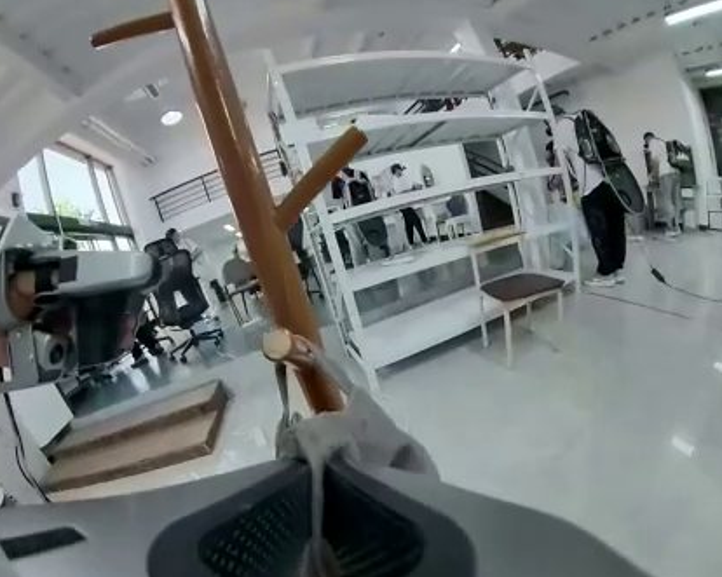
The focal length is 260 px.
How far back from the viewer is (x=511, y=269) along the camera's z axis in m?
2.507

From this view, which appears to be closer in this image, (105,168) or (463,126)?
(463,126)

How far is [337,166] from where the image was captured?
0.614ft

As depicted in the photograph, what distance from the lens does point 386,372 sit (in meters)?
1.644

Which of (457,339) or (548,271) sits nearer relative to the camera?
(457,339)

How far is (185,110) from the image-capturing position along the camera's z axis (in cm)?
520.8

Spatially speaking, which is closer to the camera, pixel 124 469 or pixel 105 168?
pixel 124 469

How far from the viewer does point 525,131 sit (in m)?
2.119

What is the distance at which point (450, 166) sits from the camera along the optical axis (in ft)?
14.754

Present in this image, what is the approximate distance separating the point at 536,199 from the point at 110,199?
26.426ft

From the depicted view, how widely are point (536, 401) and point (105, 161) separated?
28.625ft

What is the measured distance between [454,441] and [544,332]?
1.103 metres

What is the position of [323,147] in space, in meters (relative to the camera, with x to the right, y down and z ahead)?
(-0.195, -0.808, 1.433)

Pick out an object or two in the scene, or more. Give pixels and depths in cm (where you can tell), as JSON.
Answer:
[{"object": "short peg", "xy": [278, 347]}, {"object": "coat stand", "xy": [225, 135], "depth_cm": 16.4}]

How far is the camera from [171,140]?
6022mm

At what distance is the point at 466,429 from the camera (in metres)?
1.048

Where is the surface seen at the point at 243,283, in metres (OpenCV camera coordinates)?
(-1.451, -0.094, 3.076)

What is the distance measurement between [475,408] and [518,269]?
6.040 feet
